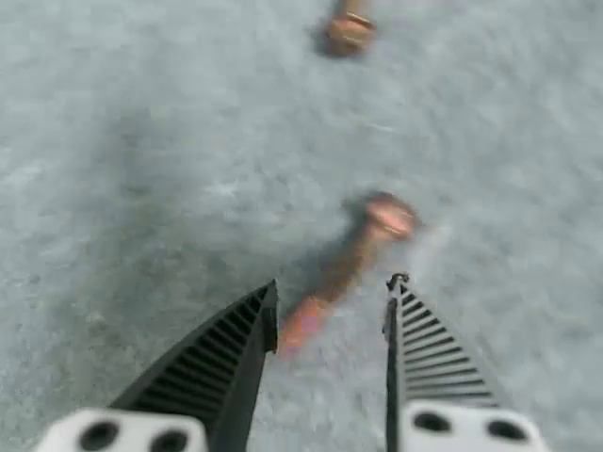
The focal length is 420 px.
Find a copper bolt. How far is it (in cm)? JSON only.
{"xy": [350, 28], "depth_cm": 15.0}
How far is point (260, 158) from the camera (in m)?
0.176
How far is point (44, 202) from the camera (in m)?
0.218
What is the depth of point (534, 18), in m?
0.142
